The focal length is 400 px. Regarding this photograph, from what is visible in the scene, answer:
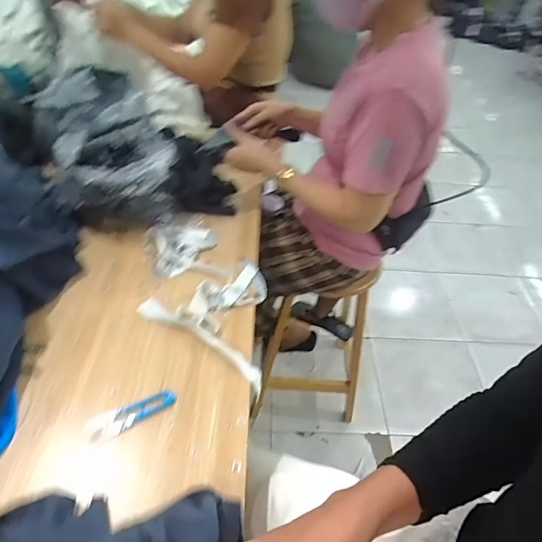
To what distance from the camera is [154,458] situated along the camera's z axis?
0.54 meters

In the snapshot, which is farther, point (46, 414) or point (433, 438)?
point (46, 414)

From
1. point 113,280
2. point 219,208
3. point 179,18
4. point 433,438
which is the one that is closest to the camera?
point 433,438

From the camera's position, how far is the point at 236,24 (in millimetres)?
1085

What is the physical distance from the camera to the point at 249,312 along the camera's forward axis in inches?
27.91

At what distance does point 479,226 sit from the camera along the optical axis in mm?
2384

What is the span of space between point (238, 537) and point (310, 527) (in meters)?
0.15

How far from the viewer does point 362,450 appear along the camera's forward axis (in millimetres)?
1359

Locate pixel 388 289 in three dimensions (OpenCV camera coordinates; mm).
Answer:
(557, 86, 1918)

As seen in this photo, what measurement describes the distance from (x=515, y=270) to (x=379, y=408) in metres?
1.63

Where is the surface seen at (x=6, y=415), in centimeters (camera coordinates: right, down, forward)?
(-36.3, 19.9, 55.5)

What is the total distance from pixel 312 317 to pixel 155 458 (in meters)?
1.03

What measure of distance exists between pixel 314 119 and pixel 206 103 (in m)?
0.50

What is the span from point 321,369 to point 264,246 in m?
0.86

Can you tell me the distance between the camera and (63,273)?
2.369 feet

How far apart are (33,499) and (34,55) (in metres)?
1.49

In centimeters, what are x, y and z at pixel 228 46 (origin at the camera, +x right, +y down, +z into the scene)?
(-12.3, -65.2, 117.3)

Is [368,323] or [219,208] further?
[368,323]

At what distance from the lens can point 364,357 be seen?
1650 mm

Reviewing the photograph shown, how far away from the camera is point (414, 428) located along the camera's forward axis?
1.45 meters

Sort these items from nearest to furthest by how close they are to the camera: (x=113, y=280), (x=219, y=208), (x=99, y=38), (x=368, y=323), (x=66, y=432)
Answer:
(x=66, y=432)
(x=113, y=280)
(x=219, y=208)
(x=99, y=38)
(x=368, y=323)

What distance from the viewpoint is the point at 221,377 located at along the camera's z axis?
2.065 ft

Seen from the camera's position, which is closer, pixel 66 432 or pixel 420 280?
pixel 66 432
